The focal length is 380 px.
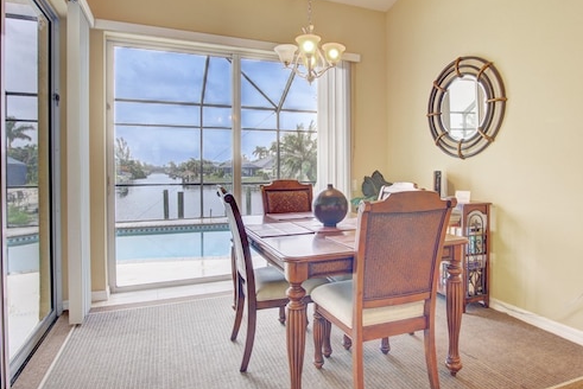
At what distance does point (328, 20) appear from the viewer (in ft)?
13.0

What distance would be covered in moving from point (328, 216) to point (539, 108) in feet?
5.56

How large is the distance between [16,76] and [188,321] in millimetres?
1929

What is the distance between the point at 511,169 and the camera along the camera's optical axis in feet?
9.20

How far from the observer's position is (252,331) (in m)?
2.13

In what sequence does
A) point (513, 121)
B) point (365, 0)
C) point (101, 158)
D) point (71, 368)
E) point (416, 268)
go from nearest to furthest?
point (416, 268), point (71, 368), point (513, 121), point (101, 158), point (365, 0)

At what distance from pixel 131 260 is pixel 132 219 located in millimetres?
602

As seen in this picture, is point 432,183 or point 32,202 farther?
point 432,183

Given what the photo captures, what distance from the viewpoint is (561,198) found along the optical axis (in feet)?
8.04

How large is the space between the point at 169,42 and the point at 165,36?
0.37 ft

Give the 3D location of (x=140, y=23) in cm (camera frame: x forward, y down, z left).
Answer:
(334, -150, 131)

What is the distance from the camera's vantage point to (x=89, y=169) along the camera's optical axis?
3279 millimetres

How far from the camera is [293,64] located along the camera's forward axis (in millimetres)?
2683

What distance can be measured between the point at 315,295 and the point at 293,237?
33cm

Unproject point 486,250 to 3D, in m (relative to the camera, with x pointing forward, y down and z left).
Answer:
(3.01, 0.45, -1.57)

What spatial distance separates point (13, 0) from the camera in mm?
2237

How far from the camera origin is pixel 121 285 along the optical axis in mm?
3661

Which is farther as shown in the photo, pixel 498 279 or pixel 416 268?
pixel 498 279

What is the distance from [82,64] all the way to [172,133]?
103 centimetres

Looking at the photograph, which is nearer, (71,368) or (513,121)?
(71,368)

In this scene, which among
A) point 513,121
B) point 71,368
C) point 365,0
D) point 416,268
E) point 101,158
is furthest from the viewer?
point 365,0

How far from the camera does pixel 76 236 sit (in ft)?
9.48

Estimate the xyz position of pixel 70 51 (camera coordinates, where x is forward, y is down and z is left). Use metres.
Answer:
(2.76, -1.02, 1.56)
